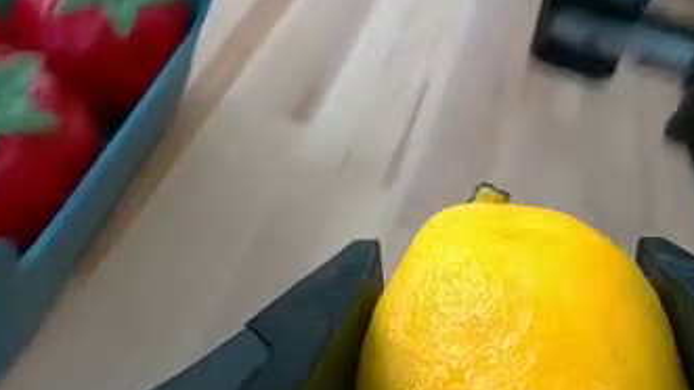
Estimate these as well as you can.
the point at column 87, row 122 range from camera (cm): 22.8
distance the point at column 105, row 271 to the point at column 462, row 55 (cm): 23.3
the point at column 162, row 124 distance from viewpoint (cm): 29.5
the point at column 376, row 172 vs the point at column 462, row 55 closest: point at column 376, row 172
